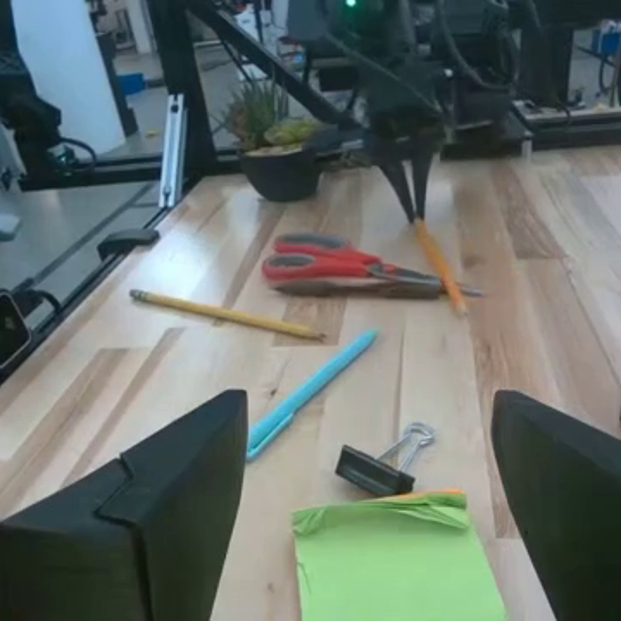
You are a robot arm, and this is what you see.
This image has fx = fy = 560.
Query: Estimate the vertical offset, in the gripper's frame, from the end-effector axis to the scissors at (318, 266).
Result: down 7.1 centimeters
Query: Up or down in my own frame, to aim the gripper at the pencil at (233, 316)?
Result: down
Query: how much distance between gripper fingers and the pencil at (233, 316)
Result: 32.2 centimeters
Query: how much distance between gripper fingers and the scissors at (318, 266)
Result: 35.6 centimeters
